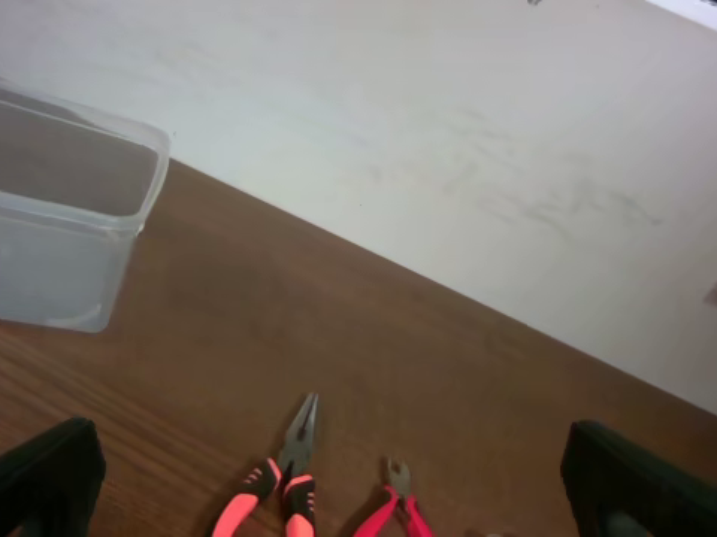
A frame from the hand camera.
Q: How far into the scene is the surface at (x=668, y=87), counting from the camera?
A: About 51.8 cm.
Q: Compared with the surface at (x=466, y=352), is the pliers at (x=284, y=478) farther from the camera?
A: No.
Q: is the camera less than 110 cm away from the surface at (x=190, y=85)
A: Yes.
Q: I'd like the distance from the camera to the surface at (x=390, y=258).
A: About 64.2 cm.
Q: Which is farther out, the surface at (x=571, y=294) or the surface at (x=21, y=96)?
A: The surface at (x=571, y=294).
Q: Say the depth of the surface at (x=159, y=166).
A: About 35.8 cm.
